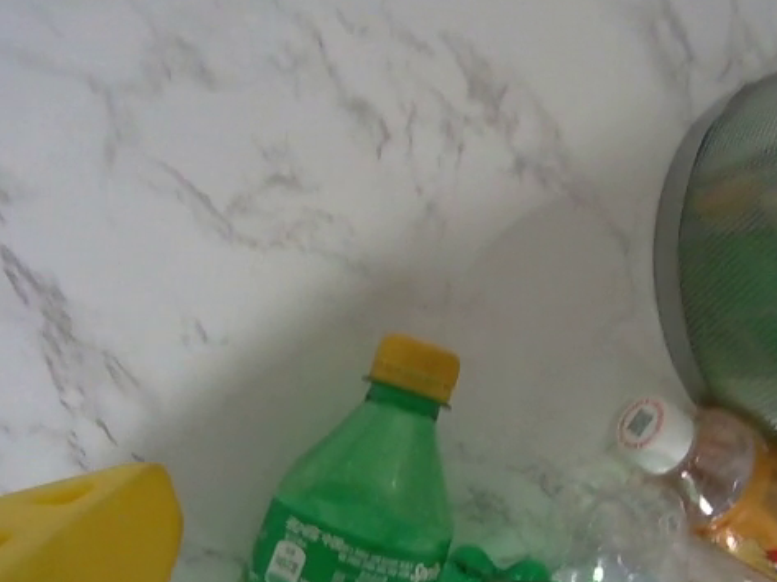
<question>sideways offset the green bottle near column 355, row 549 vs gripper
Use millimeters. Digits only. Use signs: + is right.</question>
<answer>-39</answer>
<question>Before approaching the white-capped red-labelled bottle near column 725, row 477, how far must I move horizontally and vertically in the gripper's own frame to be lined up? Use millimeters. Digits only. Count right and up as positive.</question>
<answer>(+100, -128)</answer>
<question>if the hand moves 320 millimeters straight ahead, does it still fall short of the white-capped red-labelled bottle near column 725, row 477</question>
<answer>No.</answer>
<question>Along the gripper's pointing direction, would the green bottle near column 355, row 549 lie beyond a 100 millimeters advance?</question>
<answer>No.</answer>
